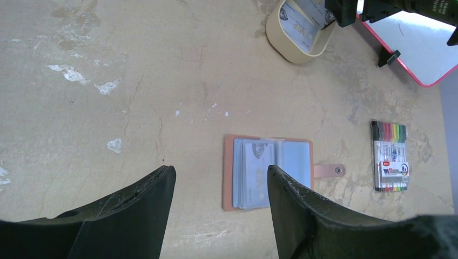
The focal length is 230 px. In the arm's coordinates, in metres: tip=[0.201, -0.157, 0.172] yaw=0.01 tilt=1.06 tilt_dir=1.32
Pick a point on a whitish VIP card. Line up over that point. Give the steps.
Whitish VIP card: pixel (260, 158)
Where the gripper would land: (172, 171)
Offset right in the picture ~ 0.122 m
Offset up in the picture ~ 0.018 m
Picture right, in the arm's axes = (cos(yaw), sin(yaw)) = (cos(0.01), sin(0.01)) = (1.000, 0.010)
Picture up, in the arm's axes = (-sin(yaw), cos(yaw)) = (-0.010, 1.000)
Move = offset right * picture right + offset up * picture up = 0.122 * (1.000, 0.010) + 0.018 * (-0.010, 1.000) = (0.122, 0.019) m
Goal = tip + move = (0.201, -0.157) + (0.122, 0.019) = (0.323, -0.138) m
Length of the move = sqrt(0.122**2 + 0.019**2) = 0.123 m
Already lined up (within 0.02 m)? 0.123 >= 0.02, so no
